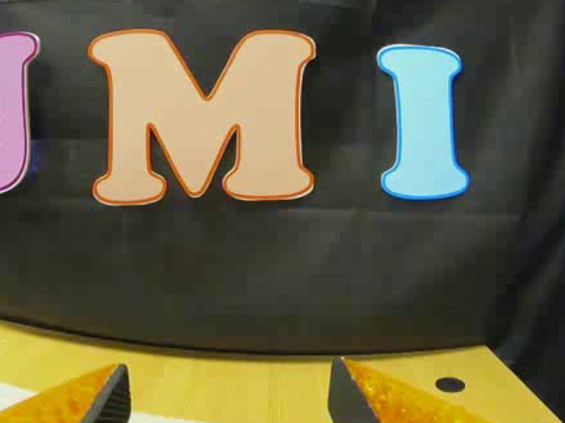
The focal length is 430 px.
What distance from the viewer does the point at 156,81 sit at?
0.555 metres

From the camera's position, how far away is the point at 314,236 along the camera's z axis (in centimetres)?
65.3

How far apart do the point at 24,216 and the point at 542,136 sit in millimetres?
919

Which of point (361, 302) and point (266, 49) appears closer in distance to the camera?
point (266, 49)

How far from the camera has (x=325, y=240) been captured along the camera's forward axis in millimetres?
656

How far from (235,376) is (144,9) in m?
0.675

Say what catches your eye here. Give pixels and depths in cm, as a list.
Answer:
- booth wall (200, 271): 65.2 cm

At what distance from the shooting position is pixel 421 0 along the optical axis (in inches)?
23.25

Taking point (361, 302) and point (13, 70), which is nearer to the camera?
point (13, 70)

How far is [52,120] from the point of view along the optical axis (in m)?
0.552

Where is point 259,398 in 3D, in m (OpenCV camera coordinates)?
(-0.027, 0.322, 0.571)

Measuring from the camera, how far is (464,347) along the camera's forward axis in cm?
74.4

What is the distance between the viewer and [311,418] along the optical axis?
52.8cm

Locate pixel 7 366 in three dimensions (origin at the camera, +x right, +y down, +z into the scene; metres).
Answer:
(-0.436, 0.299, 0.525)

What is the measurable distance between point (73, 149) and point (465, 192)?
0.638 meters

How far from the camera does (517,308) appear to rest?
743 millimetres

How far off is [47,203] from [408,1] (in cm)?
70.2
